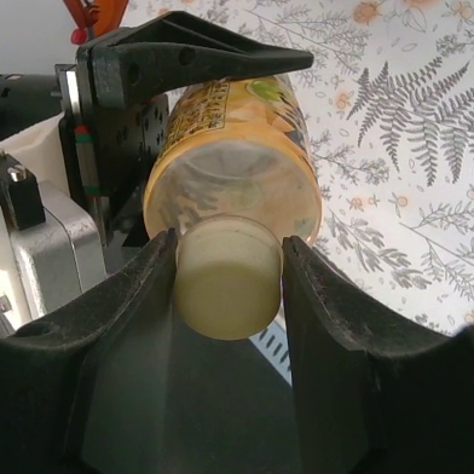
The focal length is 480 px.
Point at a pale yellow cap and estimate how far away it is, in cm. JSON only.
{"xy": [229, 255], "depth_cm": 13.1}
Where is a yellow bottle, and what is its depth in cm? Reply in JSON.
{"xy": [231, 183], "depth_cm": 16.3}
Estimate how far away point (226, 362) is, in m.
0.54
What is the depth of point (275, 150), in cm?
15.9
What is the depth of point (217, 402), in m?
0.55
